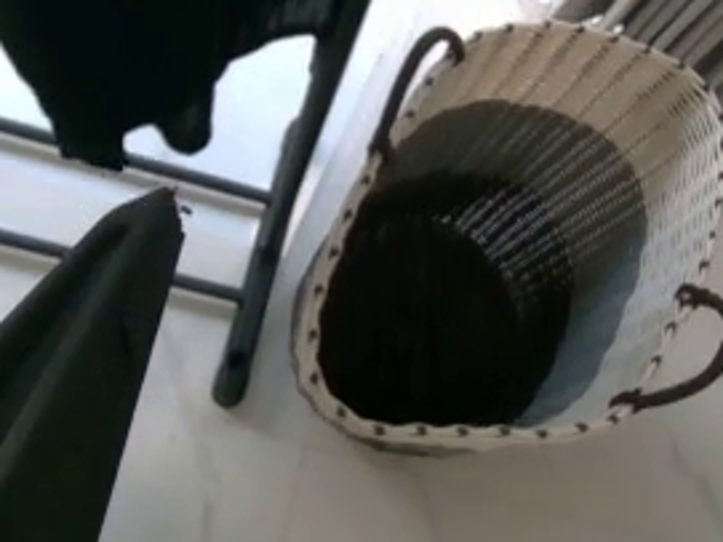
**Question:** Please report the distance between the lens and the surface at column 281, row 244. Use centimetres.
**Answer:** about 110.8 cm

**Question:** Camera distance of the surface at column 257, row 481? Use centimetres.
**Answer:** about 108.5 cm

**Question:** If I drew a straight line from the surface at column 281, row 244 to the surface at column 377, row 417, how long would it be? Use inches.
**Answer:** about 9.8 in

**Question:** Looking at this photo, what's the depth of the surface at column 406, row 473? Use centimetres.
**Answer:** about 112.9 cm

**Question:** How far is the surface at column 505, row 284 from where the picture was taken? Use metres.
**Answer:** about 1.181 m

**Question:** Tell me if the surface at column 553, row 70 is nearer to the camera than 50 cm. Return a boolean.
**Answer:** false

